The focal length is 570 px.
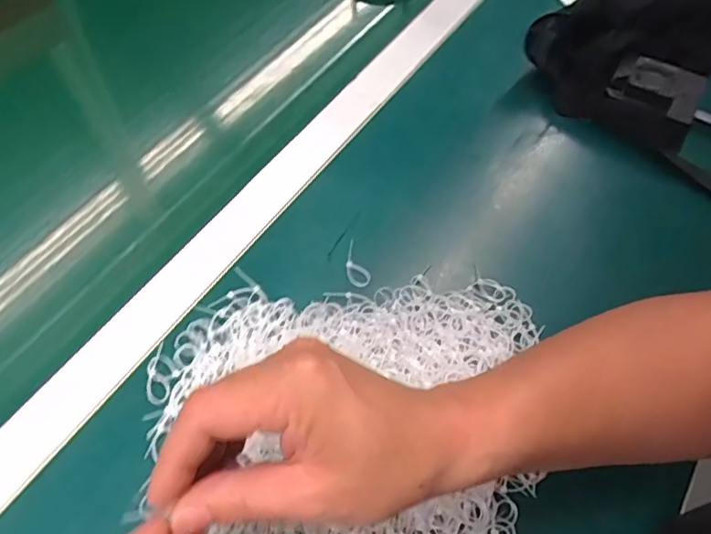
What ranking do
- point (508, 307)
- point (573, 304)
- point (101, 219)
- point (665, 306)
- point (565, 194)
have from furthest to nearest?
point (573, 304), point (565, 194), point (101, 219), point (508, 307), point (665, 306)

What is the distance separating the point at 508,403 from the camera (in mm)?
267

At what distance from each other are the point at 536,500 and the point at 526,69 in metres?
0.36

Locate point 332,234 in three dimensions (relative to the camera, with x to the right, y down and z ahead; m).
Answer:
(-0.019, -0.026, 0.452)

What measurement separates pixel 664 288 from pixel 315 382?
435 millimetres

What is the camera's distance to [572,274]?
54.2 cm

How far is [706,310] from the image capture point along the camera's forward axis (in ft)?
1.06

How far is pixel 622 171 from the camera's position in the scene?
1.599ft

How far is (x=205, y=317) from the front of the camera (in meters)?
0.40

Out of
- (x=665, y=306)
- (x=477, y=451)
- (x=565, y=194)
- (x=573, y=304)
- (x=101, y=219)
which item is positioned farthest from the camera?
(x=573, y=304)

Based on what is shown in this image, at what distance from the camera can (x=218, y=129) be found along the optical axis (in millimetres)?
489

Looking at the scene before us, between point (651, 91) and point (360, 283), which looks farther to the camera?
point (651, 91)

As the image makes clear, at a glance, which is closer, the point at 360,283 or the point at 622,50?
the point at 360,283

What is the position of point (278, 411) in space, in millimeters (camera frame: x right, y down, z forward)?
(-30, 56, 219)

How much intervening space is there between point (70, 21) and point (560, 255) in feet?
2.12

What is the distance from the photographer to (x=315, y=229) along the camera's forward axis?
449 millimetres

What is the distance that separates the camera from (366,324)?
38.7cm

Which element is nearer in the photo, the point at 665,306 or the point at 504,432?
the point at 504,432

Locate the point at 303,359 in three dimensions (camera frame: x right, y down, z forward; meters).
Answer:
(-0.021, 0.038, 0.229)

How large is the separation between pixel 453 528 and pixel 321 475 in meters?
0.14

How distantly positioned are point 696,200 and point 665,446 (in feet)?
0.79

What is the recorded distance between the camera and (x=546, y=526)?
1.121ft

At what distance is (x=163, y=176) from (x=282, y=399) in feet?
0.99
